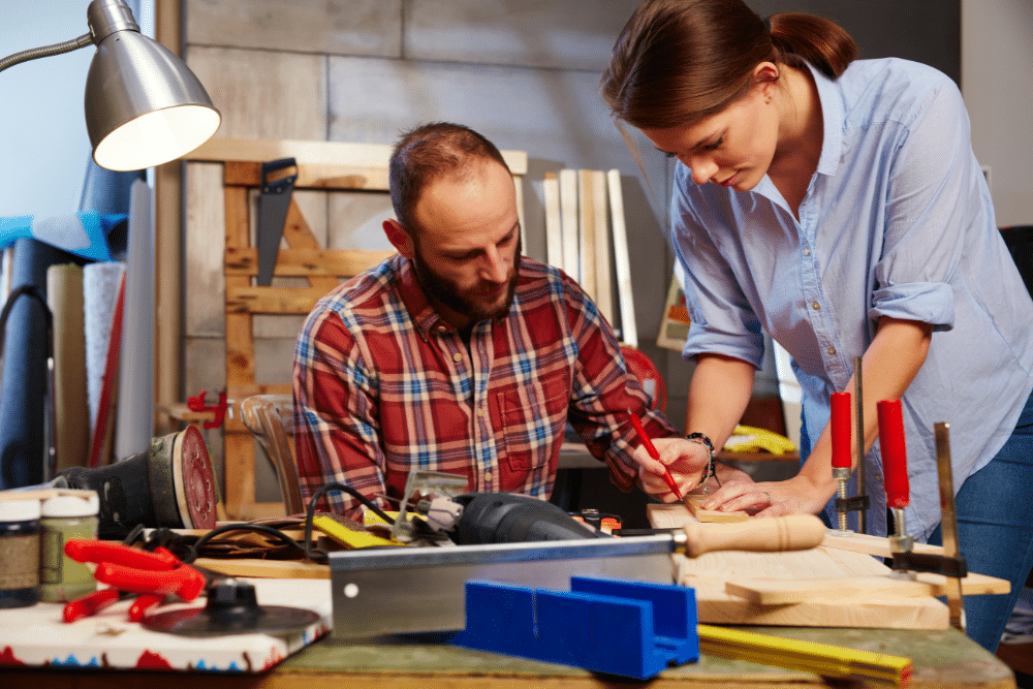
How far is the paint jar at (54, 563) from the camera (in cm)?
81.7
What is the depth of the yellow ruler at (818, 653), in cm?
65.4
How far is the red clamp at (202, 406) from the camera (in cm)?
339.8
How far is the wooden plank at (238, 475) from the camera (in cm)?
377.9
